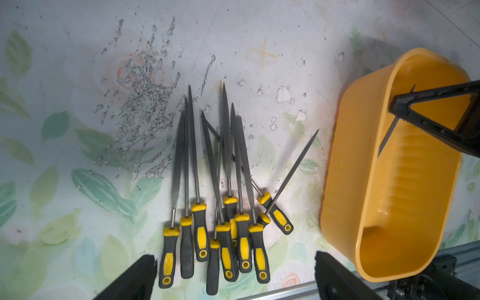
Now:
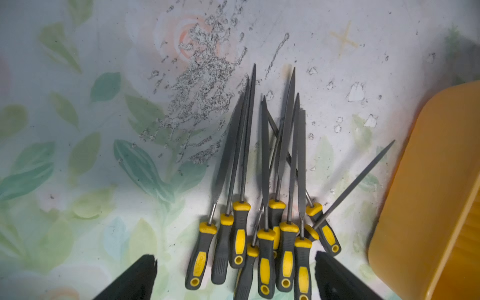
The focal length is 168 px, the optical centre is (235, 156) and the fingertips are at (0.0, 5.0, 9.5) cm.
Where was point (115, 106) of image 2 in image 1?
[67, 141]
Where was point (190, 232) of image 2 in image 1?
[157, 238]
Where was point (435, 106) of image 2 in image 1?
[348, 96]
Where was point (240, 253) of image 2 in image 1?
[203, 247]
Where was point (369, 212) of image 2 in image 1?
[315, 192]
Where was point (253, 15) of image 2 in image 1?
[180, 45]
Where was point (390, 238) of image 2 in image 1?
[330, 209]
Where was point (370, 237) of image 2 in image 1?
[320, 212]
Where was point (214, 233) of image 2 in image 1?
[178, 234]
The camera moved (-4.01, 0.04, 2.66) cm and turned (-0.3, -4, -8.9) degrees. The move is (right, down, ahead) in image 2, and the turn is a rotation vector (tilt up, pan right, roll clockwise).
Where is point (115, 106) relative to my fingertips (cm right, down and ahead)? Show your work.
Match in image 1: (67, 141)
Lens distortion: small
Corrected for the turn = (67, 141) rotated by (0.3, 4, 8.9) degrees = (93, 118)
Parallax in x = 93 - 115 = -22 px
Pixels from centre = 93 - 235 = -142 px
Depth = (focal length · move right - pixels from centre · move ahead) / parallax = (168 · (-4.01) - (-142) · 2.66) / (-22) = (-673.68 - (-377.72)) / (-22) = -295.96 / (-22) = 13.5 cm
Right of the camera ≈ -9.7 cm
Down from the camera ≈ -3.8 cm
From the fingertips = (right, down, depth) - fingertips = (-9.7, -3.8, 13.5) - (0.0, 5.0, 9.5) = (-9.7, -8.8, 4.0) cm
Is that point where the fingertips would close? no
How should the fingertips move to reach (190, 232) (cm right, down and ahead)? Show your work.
Match in image 1: (157, 238)
Lens distortion: small
Corrected for the turn = (157, 238) rotated by (0.3, 4, 8.9) degrees = (160, 223)
Parallax in x = 160 - 190 = -30 px
Pixels from centre = 160 - 235 = -75 px
Depth = (focal length · move right - pixels from centre · move ahead) / parallax = (168 · (-4.01) - (-75) · 2.66) / (-30) = (-673.68 - (-199.5)) / (-30) = -474.18 / (-30) = 15.8 cm
Right of the camera ≈ -4.3 cm
Down from the camera ≈ 6.6 cm
From the fingertips = (right, down, depth) - fingertips = (-4.3, 6.6, 15.8) - (0.0, 5.0, 9.5) = (-4.3, 1.6, 6.3) cm
Is that point where the fingertips would close? no
